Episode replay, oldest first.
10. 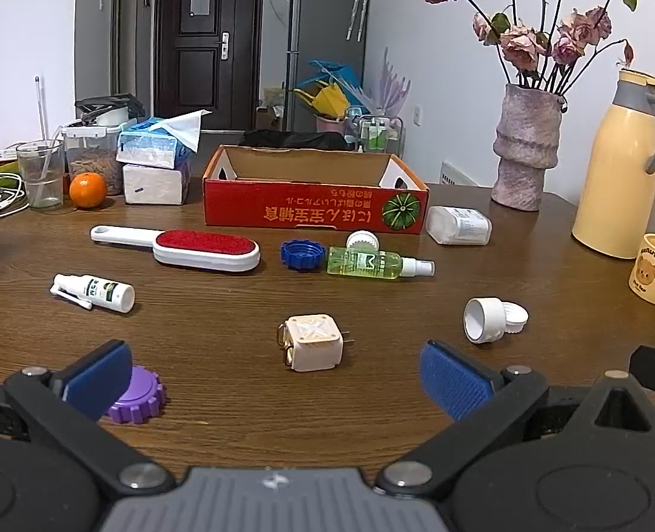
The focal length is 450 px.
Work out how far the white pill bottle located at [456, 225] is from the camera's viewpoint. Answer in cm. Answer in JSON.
{"estimate_cm": 63.1}

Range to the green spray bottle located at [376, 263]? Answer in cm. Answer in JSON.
{"estimate_cm": 52.8}

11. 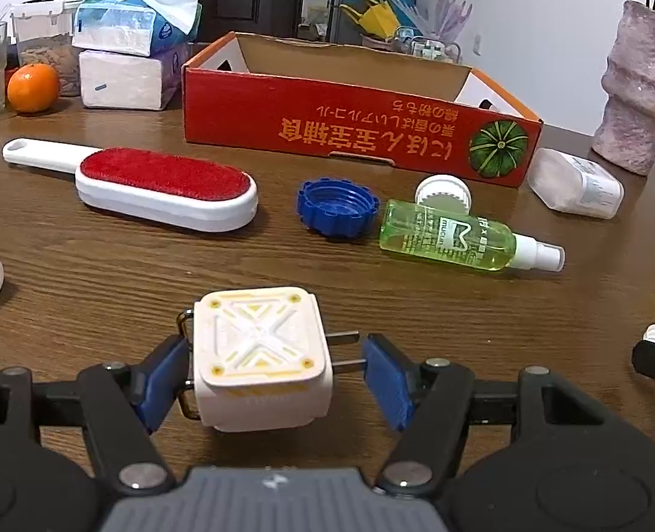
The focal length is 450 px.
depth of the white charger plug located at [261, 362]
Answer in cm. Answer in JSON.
{"estimate_cm": 12.8}

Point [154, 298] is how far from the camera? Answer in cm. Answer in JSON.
{"estimate_cm": 22.4}

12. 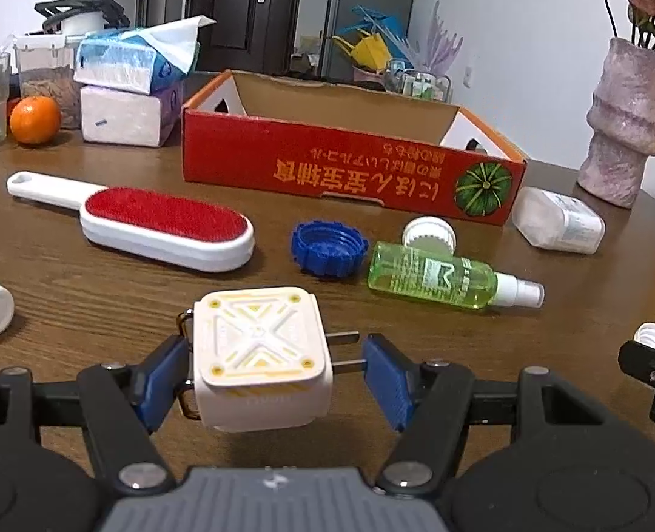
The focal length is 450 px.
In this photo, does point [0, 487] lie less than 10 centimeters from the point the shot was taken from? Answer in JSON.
{"estimate": true}

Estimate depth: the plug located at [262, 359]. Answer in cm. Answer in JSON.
{"estimate_cm": 12.9}

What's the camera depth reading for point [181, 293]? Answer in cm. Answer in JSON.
{"estimate_cm": 27.1}

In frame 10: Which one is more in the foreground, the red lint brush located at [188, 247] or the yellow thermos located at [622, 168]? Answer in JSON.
{"estimate": "red lint brush"}

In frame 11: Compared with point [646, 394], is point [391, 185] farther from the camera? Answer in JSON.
{"estimate": true}

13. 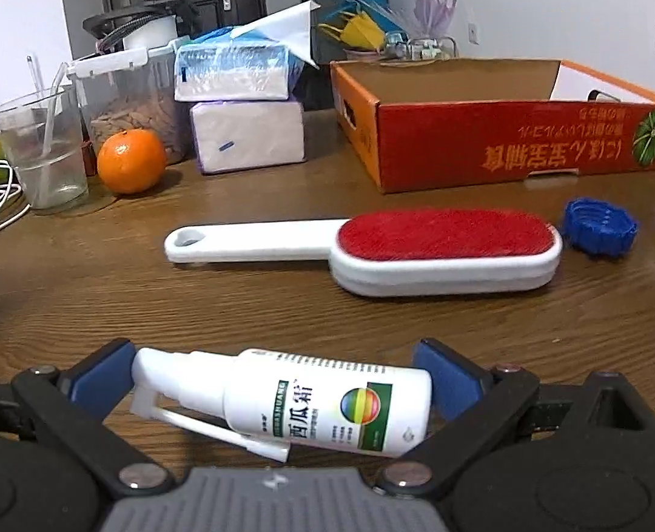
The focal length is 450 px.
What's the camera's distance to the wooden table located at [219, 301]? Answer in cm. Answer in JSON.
{"estimate_cm": 24.5}

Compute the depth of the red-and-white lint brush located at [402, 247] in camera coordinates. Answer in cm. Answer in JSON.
{"estimate_cm": 23.0}

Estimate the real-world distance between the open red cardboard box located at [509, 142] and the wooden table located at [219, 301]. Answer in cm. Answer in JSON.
{"estimate_cm": 25.1}

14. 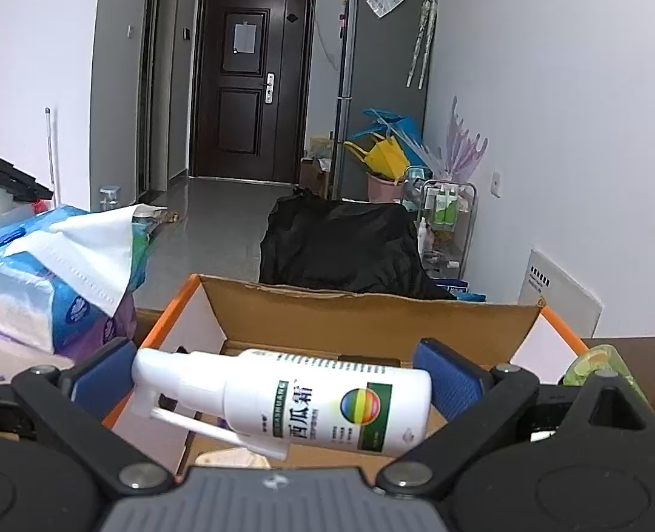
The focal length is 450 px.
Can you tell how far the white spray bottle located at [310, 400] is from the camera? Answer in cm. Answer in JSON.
{"estimate_cm": 12.0}

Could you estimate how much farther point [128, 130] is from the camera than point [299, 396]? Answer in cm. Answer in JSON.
{"estimate_cm": 271.1}

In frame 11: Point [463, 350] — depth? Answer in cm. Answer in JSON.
{"estimate_cm": 22.9}

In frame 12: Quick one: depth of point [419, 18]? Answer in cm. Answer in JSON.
{"estimate_cm": 247.1}

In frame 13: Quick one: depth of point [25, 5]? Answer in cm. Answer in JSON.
{"estimate_cm": 180.9}

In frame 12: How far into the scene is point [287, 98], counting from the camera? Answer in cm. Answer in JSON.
{"estimate_cm": 57.4}

